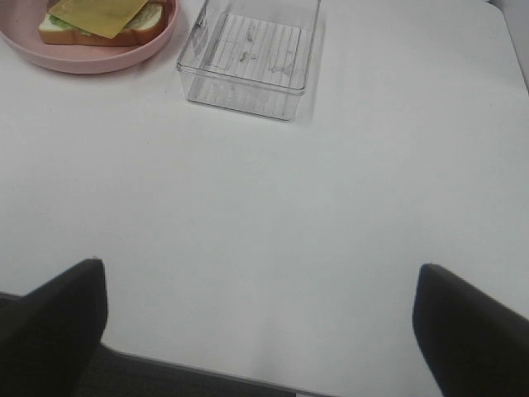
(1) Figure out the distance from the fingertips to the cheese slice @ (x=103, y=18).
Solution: The gap between the jaw tips and the cheese slice @ (x=103, y=18) is about 44.7 cm.
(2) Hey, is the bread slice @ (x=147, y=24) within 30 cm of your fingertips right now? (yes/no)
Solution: no
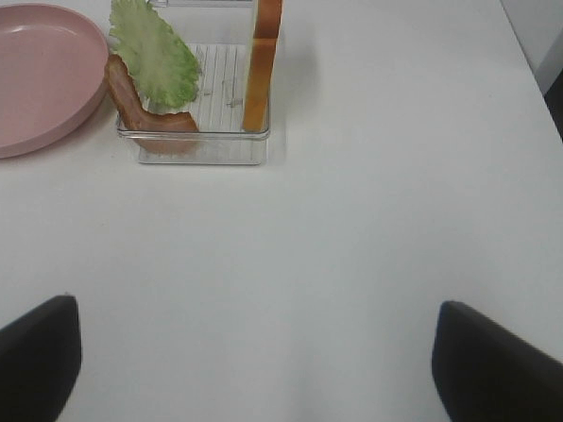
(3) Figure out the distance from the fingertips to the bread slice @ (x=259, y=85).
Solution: The gap between the jaw tips and the bread slice @ (x=259, y=85) is about 31.9 cm.
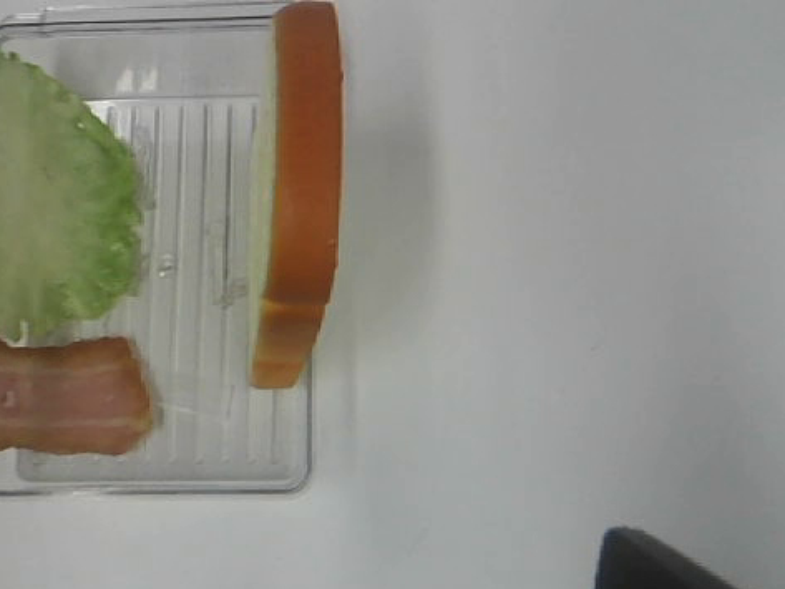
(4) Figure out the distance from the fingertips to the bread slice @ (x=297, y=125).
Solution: The gap between the jaw tips and the bread slice @ (x=297, y=125) is about 13.3 cm.
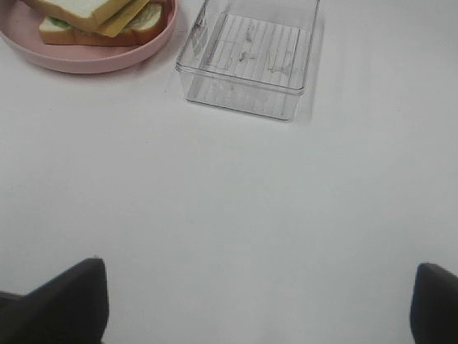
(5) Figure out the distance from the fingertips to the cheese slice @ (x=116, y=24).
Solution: The gap between the jaw tips and the cheese slice @ (x=116, y=24) is about 43.4 cm.
